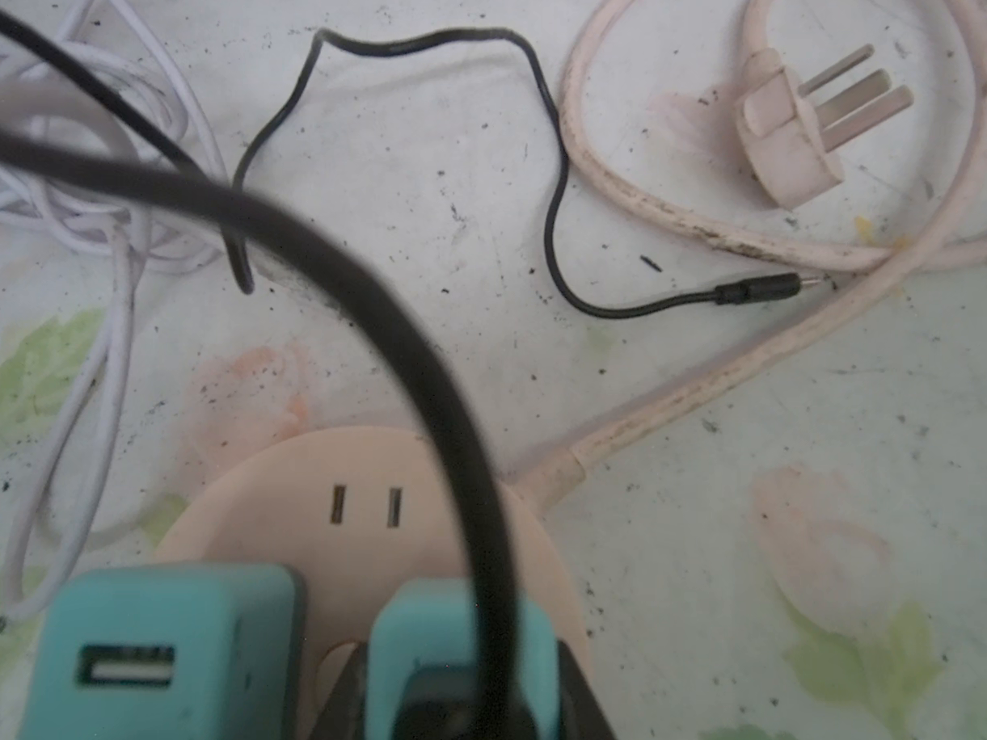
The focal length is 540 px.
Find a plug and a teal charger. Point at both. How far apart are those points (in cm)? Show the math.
Plug: at (791, 136), depth ~ 15.3 cm
Teal charger: at (161, 691), depth ~ 7.1 cm
Difference across the image ~ 16.6 cm
Depth difference = 15.3 - 7.1 = 8.2 cm
Total distance = sqrt(difference across the image**2 + depth difference**2) = sqrt(16.6**2 + 8.2**2) = 18.5 cm
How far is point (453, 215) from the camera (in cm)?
17.5
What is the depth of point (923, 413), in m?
0.158
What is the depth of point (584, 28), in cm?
19.7
